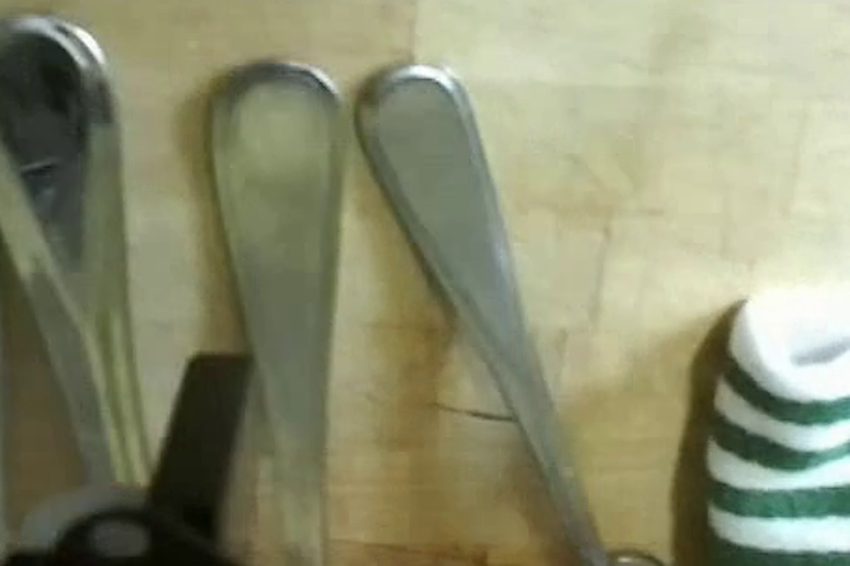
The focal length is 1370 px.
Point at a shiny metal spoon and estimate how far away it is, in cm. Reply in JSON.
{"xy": [38, 105], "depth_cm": 22.5}
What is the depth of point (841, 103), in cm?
25.2
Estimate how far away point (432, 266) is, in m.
0.251
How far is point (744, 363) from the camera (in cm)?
25.5
